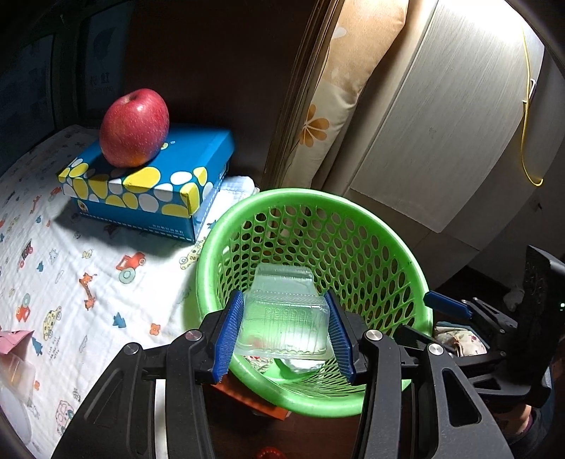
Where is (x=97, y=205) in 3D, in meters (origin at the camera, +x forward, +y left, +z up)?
(0.206, 0.240, 0.045)

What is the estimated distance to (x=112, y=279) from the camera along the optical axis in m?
0.192

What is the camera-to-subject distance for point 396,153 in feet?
1.512

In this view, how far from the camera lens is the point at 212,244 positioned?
0.194 m

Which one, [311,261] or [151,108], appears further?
[311,261]

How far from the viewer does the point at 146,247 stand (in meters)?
0.228

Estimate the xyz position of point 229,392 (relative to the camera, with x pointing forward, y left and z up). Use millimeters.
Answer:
(365, 110, -319)

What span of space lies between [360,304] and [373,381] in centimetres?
31.2

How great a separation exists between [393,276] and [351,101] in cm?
46.5

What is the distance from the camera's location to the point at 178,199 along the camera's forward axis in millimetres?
186

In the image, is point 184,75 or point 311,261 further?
point 311,261

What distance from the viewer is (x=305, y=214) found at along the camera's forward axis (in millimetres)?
311

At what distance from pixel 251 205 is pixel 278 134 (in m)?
0.126

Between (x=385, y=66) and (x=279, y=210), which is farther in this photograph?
(x=385, y=66)

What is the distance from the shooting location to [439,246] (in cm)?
66.1

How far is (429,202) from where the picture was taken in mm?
524

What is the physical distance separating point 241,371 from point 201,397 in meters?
0.096
